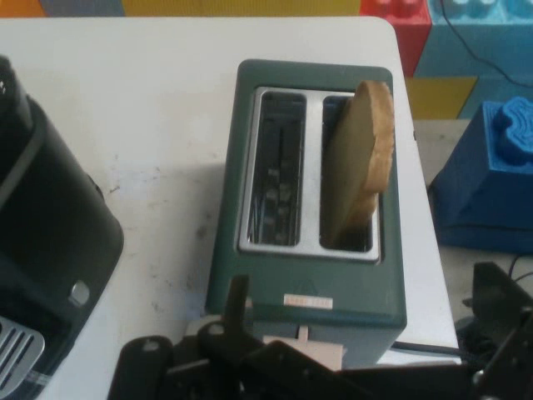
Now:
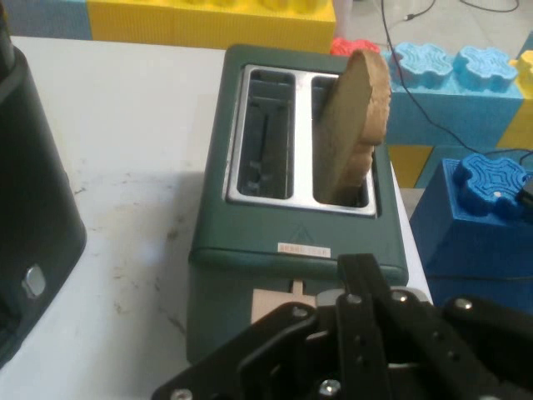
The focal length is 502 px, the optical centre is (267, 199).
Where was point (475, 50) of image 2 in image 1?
out of view
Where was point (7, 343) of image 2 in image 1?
[62, 346]
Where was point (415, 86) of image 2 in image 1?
[457, 16]
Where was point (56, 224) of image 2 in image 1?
[93, 242]
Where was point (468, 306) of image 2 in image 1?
out of view
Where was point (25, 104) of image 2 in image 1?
[52, 157]
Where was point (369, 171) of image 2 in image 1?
[375, 210]
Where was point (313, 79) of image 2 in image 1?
[325, 99]
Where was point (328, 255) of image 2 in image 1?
[330, 306]
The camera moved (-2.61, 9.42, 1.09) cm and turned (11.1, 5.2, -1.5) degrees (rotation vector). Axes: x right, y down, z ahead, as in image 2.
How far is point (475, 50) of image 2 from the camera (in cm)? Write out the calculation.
In image 1: out of view, so can't triangulate
Depth ≈ 115.8 cm
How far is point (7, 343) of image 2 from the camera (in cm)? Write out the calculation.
In image 1: (62, 346)
Lens distortion: small
With the camera's turn undone = (62, 346) rotated by (-11.1, -5.2, 1.5) degrees = (-19, 462)
Shift in y = 462 − 343 = 119 px
Pixels from centre = 462 − 199 = 263 px
Depth = (focal length × move down − pixels from centre × move ahead) ÷ shift = (502 × 9.42 − 263 × 1.09) ÷ 119 = (4728.84 − 286.67) ÷ 119 = 4442.17 ÷ 119 = 37.3 cm
